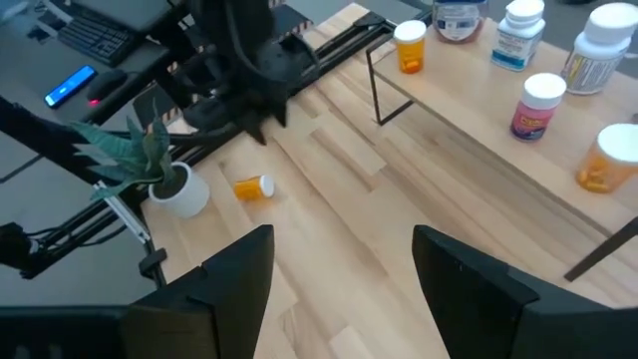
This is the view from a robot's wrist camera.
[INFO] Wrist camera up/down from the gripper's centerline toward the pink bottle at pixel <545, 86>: up
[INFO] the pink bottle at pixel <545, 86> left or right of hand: right
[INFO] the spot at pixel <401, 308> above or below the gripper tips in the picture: below
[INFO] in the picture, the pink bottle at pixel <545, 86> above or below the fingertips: above
